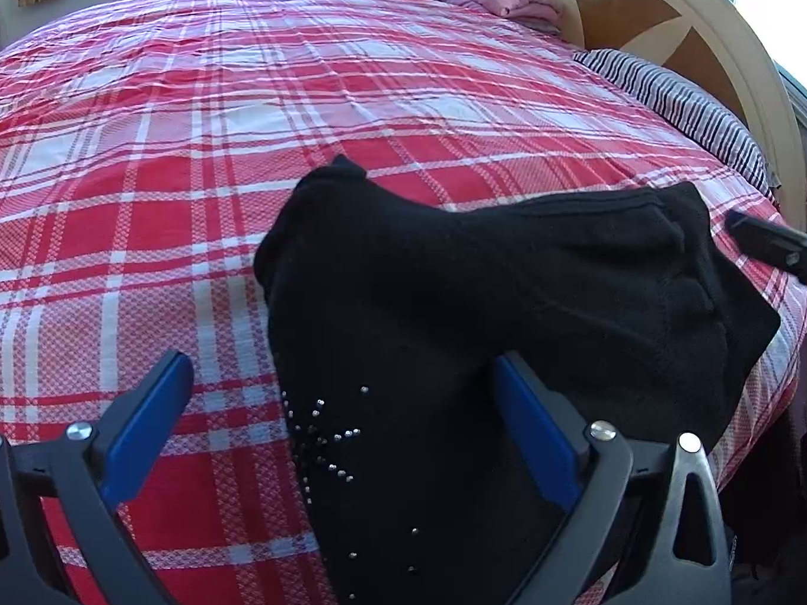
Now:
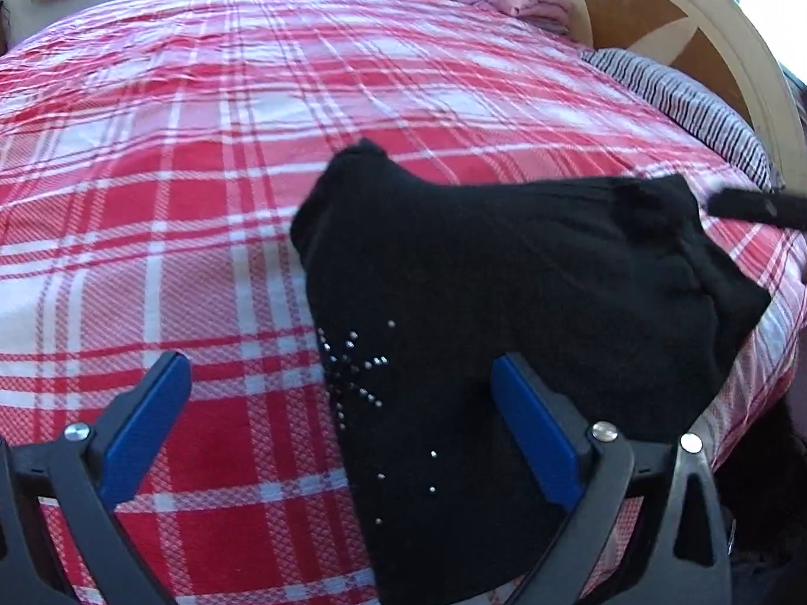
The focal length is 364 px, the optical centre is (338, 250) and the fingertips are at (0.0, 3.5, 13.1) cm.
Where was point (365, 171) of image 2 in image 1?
[337, 198]
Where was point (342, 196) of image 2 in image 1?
[312, 226]
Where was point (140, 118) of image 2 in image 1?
[108, 131]
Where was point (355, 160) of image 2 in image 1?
[326, 185]
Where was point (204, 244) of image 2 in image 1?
[164, 278]
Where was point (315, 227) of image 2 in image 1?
[278, 265]
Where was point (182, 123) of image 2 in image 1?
[150, 136]
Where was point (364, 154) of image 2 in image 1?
[337, 178]
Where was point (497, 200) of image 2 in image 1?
[493, 225]
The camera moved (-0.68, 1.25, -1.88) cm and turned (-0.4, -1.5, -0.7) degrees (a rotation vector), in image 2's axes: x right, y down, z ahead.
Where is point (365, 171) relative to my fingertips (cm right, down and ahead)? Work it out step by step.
In image 1: (337, 198)
Lens distortion: small
Without the rotation = (337, 198) rotated by (0.4, 1.5, 0.7) degrees = (347, 195)
Disparity in y = 195 - 171 = 24 px
Pixels from centre = 195 - 250 = -55 px
Depth = (focal length * move down - pixels from centre * move ahead) / disparity = (364 * 1.25 - (-55) * (-1.88)) / 24 = (455 - 103.4) / 24 = 351.6 / 24 = 14.7 cm
Right of the camera = (x - centre x) * depth / focal length = (365 - 338) * 14.7 / 364 = 1.1 cm
Down from the camera = (y - centre y) * depth / focal length = (171 - 250) * 14.7 / 364 = -3.2 cm
From the fingertips = (right, down, depth) - fingertips = (1.1, -3.2, 14.7) - (0.0, 3.5, 13.1) = (1.1, -6.7, 1.6) cm
Between the fingers? no
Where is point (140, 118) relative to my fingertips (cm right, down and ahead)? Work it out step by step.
In image 1: (108, 131)
Lens distortion: too large to triangulate
Depth by eye ~ 23.9 cm
Right of the camera ~ -15.4 cm
Down from the camera ~ -10.2 cm
From the fingertips = (right, down, depth) - fingertips = (-15.4, -10.2, 23.9) - (0.0, 3.5, 13.1) = (-15.4, -13.7, 10.8) cm
Between the fingers? no
